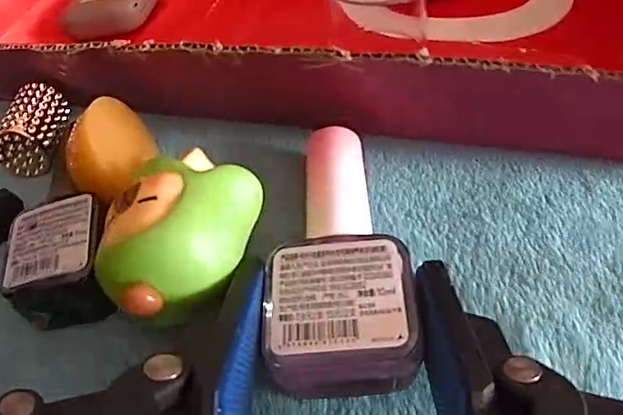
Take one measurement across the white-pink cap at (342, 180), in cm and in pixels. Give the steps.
Real span: about 1.6 cm
Endpoints: (306, 183), (365, 179)
Span in pixels = sqrt((365 - 306)^2 + (183 - 179)^2) = 59 px
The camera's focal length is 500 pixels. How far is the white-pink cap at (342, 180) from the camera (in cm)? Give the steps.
Distance from the camera = focal length * real span / span in pixels = 500 * 1.6 / 59 = 13.6 cm
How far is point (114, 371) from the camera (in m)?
0.113
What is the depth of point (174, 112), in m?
0.182
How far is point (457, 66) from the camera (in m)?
0.126
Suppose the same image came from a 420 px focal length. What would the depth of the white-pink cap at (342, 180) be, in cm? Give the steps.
Distance from the camera = focal length * real span / span in pixels = 420 * 1.6 / 59 = 11.4 cm
